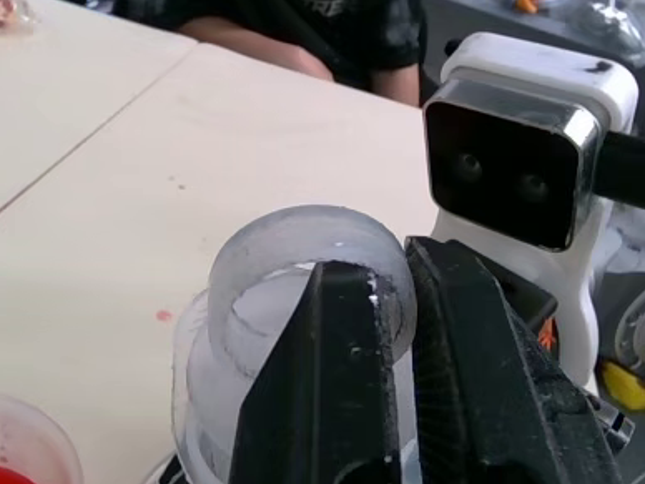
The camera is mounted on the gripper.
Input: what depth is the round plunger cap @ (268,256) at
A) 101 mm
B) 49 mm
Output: A
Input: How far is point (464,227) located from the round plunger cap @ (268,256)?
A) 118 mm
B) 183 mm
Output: A
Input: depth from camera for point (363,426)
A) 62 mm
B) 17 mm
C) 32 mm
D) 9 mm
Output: A
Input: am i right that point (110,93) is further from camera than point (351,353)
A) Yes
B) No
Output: A
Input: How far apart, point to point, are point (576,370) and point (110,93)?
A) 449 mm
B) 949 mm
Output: A
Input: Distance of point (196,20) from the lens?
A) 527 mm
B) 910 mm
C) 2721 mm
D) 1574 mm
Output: B
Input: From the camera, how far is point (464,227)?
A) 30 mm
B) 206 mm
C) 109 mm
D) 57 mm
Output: B
